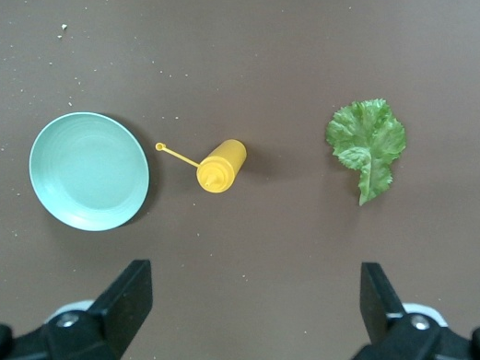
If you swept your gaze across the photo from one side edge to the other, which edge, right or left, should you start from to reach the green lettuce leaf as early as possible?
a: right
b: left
a

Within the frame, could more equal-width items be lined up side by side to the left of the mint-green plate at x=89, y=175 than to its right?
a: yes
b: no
b

